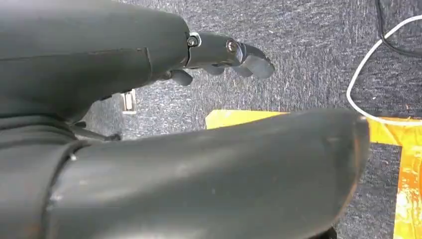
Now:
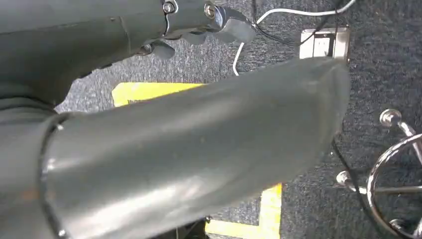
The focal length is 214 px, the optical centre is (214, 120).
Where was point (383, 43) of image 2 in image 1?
out of view
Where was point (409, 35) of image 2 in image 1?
out of view
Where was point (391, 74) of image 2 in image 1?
out of view
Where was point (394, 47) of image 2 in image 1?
out of view
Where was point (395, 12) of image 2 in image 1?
out of view
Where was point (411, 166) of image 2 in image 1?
out of view
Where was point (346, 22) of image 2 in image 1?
out of view
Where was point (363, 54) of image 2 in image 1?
out of view
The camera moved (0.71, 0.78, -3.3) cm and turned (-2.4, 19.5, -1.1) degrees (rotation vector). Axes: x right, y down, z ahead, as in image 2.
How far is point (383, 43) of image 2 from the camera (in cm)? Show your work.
Match in image 1: out of view, so can't triangulate
Depth by eye ≈ 24.3 cm
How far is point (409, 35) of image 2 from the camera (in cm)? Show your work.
Match in image 1: out of view, so can't triangulate
Depth by eye ≈ 23.6 cm
